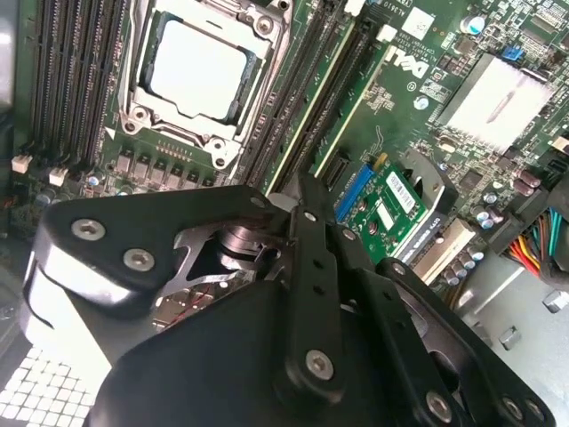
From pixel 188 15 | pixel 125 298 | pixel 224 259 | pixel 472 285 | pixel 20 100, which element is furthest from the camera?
pixel 472 285

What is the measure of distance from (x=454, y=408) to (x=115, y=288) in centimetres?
7.0

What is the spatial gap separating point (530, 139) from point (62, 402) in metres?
0.309

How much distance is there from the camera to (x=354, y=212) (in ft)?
0.724

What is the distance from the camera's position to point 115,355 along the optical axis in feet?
0.219

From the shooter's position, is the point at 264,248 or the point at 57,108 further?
the point at 57,108

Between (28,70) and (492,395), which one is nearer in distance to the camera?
(492,395)

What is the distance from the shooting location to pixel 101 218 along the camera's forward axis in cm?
7.9

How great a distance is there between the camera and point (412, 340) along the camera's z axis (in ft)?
0.274

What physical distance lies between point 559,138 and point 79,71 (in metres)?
0.283

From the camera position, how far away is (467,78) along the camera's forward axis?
7.63 inches

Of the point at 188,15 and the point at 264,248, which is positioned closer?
the point at 264,248

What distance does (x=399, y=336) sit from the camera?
0.269 ft

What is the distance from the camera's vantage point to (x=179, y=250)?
0.311 ft

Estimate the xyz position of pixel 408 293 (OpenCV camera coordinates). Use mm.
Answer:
(41, 27, 114)

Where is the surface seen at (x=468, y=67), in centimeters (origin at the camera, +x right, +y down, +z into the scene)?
(10.2, -8.0, 19.3)

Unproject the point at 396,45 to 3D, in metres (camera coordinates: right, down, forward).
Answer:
(0.060, -0.088, 0.186)

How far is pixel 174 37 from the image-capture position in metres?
0.176

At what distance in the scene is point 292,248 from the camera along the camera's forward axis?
102mm

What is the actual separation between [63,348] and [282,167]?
161 millimetres

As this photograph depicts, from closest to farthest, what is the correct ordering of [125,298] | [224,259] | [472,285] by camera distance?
1. [125,298]
2. [224,259]
3. [472,285]

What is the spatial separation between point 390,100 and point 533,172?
11.2 cm

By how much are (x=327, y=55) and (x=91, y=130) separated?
143 millimetres
